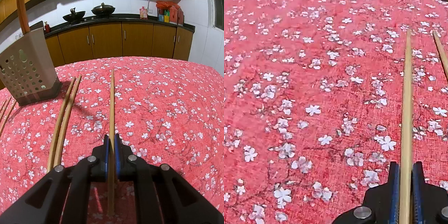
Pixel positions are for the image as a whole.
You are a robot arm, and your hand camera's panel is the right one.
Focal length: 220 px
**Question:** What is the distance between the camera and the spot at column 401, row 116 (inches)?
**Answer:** Roughly 6.0 inches

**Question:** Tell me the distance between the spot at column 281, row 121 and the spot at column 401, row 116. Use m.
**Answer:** Roughly 0.086 metres

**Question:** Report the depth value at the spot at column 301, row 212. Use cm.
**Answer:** Roughly 11.7 centimetres

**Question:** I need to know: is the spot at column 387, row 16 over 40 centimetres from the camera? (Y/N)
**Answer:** N

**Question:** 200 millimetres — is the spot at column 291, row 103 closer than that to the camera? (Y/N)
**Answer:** Y

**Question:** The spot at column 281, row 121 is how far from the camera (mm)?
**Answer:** Roughly 159 millimetres

